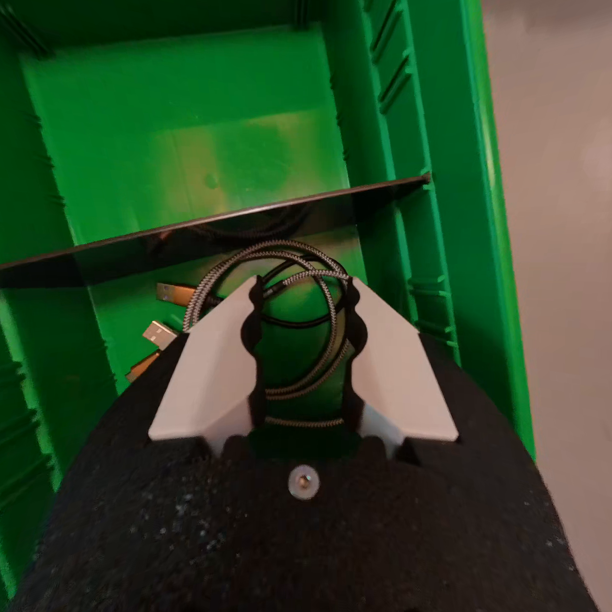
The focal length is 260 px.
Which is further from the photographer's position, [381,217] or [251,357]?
[381,217]

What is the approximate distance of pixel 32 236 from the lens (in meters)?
0.135

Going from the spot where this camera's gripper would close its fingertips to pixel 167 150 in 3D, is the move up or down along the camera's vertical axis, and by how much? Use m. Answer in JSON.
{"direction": "up", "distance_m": 0.085}

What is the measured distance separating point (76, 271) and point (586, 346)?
14.07 inches

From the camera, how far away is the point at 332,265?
0.561 feet

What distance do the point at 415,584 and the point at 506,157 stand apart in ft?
0.837

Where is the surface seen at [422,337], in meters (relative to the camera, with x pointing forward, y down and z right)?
(0.092, 0.011, 0.042)

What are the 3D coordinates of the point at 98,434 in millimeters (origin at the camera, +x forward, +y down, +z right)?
(62, 31, -50)

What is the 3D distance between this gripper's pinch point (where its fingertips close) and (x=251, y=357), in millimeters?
78

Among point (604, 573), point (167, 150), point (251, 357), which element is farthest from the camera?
point (604, 573)

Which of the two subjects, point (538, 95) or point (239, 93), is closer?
point (239, 93)

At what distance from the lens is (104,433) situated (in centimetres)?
6.2

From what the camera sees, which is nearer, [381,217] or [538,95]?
[381,217]

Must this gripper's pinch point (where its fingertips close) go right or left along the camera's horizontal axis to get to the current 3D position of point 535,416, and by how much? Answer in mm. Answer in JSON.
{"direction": "right", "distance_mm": 190}

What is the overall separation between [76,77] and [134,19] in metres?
0.048

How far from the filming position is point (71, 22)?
5.54 inches

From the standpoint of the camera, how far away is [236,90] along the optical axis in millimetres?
165

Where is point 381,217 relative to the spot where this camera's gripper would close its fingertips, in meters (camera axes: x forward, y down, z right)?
(-0.004, -0.037, 0.044)

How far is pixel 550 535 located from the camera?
4.7 cm

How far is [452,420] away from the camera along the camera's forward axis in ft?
0.215

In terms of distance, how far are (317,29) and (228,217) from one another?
0.547 feet

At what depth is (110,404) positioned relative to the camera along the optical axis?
16.3 centimetres

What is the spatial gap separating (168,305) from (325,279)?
0.354 feet

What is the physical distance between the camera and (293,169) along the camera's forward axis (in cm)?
17.4

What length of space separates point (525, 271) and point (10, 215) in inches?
12.89

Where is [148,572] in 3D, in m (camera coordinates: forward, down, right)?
(0.040, 0.041, -0.024)

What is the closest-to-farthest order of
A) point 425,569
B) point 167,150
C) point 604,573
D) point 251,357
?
point 425,569 < point 251,357 < point 167,150 < point 604,573
